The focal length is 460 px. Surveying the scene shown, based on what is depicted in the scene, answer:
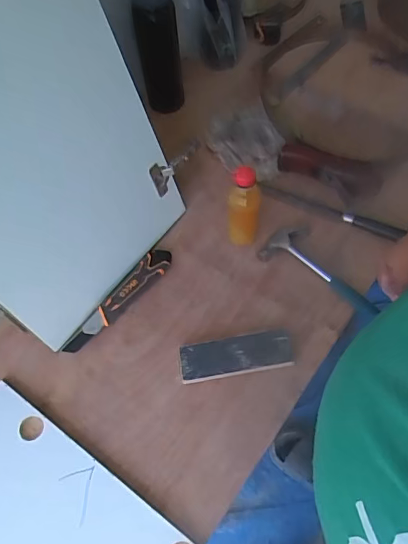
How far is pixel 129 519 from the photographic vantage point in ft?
2.04

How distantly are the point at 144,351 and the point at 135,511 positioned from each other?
24.0 cm

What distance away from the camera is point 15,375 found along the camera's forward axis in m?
0.74

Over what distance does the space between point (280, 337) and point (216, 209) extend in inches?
11.17

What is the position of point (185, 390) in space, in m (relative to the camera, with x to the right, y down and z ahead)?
(-0.029, 0.188, 0.717)

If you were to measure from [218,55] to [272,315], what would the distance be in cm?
63.6

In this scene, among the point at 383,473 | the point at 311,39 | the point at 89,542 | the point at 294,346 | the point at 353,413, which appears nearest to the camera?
the point at 383,473

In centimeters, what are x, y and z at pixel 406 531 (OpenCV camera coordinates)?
(11.2, 14.4, 24.4)

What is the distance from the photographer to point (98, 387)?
734 millimetres

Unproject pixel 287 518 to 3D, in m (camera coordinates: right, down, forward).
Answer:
(0.219, 0.651, 1.174)

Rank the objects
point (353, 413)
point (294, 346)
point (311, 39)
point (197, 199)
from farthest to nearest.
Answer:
point (311, 39) → point (197, 199) → point (294, 346) → point (353, 413)

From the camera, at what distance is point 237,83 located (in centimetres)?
111.2

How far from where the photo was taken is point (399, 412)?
261 millimetres

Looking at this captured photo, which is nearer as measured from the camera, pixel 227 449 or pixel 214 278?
pixel 227 449

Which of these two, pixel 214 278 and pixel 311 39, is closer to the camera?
pixel 214 278

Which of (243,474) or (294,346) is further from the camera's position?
(294,346)

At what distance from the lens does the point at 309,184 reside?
2.885 ft

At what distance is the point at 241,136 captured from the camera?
0.95m

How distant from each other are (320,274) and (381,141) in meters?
0.36

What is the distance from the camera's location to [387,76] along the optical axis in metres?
1.02

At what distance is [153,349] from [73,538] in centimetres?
29.2

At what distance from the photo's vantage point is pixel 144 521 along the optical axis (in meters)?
0.62

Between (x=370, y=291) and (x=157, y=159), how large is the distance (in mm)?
419
